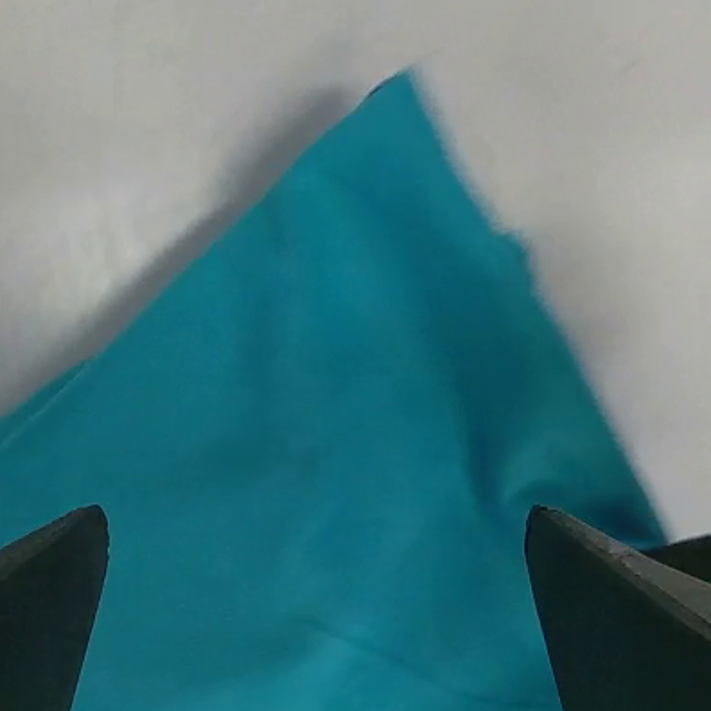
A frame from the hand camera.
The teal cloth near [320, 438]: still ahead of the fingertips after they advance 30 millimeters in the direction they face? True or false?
true
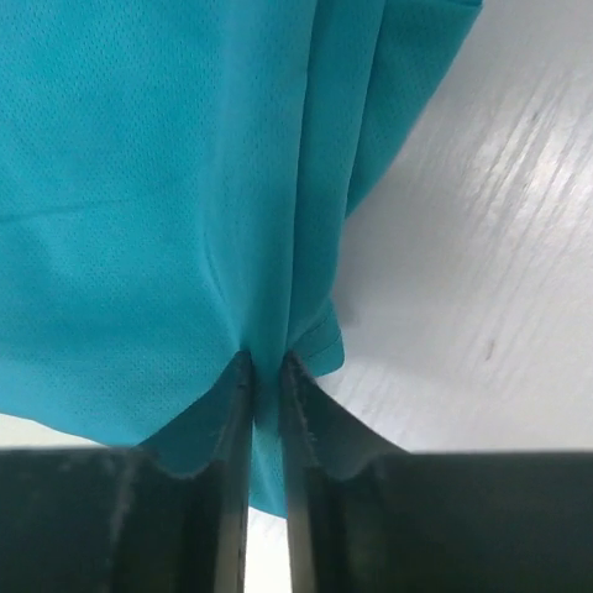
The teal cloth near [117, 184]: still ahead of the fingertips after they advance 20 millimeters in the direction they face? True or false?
true
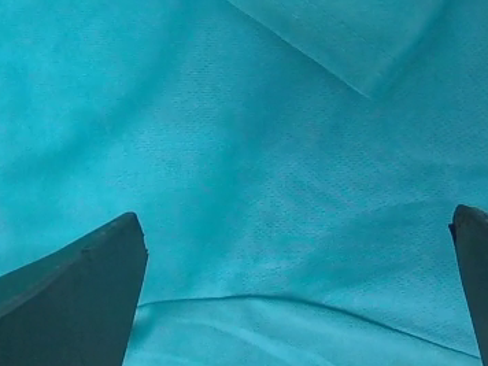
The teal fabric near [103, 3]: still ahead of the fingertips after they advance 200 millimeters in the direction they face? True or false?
false
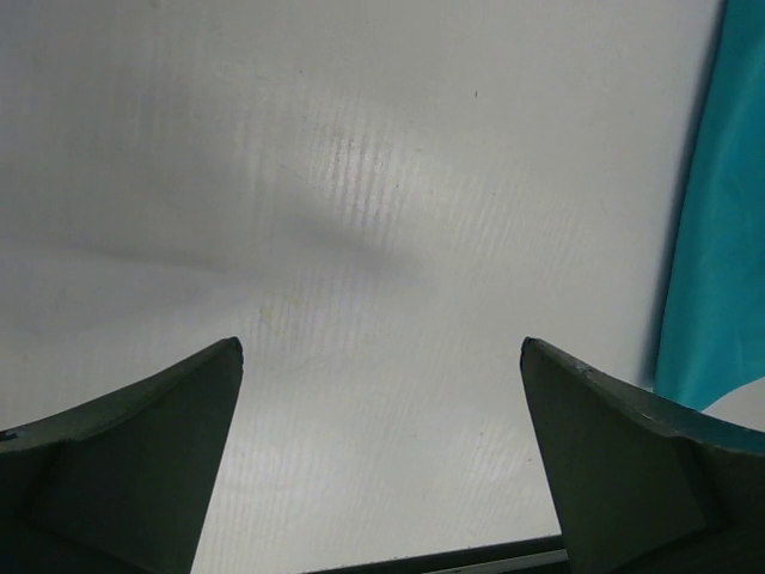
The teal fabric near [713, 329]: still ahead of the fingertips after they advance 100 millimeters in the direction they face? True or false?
false
